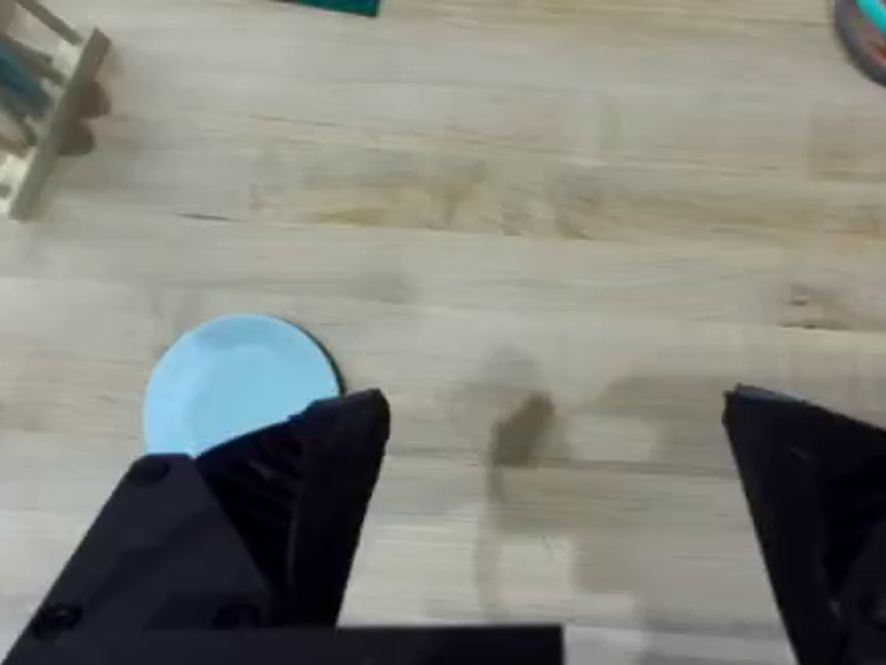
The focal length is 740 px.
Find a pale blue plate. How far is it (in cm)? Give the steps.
Pixel: (246, 369)
Edges: (144, 411), (316, 343)
Span in the image = √((316 − 144)² + (411 − 343)²) = 185 px
Physical span ≈ 10.8 cm
Distance = focal length × physical span ÷ span in the image = 740 × 10.8 ÷ 185 = 43.2 cm
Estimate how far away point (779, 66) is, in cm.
45.8
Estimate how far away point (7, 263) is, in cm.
45.0
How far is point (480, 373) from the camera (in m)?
0.44
